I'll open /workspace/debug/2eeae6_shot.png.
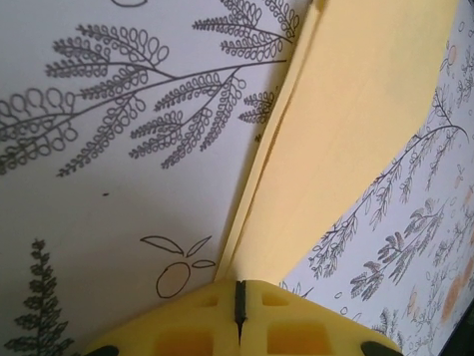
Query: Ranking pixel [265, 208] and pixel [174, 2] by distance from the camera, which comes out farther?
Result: pixel [265, 208]
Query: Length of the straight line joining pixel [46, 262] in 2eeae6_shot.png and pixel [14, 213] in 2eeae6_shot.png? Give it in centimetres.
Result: about 1.0cm
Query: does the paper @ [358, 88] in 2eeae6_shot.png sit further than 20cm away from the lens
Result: no
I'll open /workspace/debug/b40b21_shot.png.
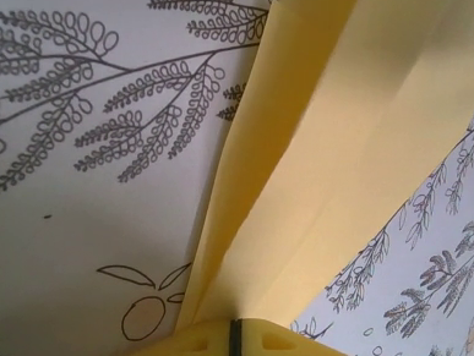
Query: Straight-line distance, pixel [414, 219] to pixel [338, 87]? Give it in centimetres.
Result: about 6.5cm
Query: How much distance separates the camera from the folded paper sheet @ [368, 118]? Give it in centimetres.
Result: about 11.2cm
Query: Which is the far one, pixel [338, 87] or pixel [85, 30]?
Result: pixel [338, 87]
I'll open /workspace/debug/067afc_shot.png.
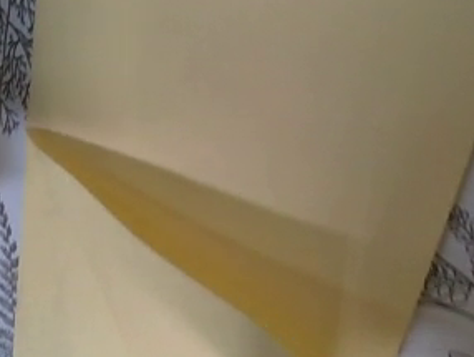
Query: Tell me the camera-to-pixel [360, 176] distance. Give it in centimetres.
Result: about 10.4cm
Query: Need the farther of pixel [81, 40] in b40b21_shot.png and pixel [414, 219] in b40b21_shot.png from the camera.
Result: pixel [414, 219] in b40b21_shot.png
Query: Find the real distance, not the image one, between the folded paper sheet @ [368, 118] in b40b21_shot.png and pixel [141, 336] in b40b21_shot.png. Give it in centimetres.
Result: about 6.9cm
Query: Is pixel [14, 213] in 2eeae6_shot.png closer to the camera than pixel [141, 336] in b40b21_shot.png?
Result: yes
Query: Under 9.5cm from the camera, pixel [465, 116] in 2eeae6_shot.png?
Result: no
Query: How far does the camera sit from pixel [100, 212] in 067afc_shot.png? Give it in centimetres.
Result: about 14.1cm
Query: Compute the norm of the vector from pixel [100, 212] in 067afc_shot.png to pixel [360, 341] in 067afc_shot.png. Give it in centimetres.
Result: about 6.3cm
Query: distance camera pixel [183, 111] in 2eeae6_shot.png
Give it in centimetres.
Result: about 7.2cm
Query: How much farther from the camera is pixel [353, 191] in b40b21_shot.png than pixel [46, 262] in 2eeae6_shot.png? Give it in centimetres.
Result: 5.7cm
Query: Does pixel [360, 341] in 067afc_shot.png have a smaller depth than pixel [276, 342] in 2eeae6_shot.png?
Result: no
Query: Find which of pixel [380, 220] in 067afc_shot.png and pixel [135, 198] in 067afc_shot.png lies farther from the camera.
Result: pixel [135, 198] in 067afc_shot.png
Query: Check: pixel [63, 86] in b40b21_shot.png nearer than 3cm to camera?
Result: no
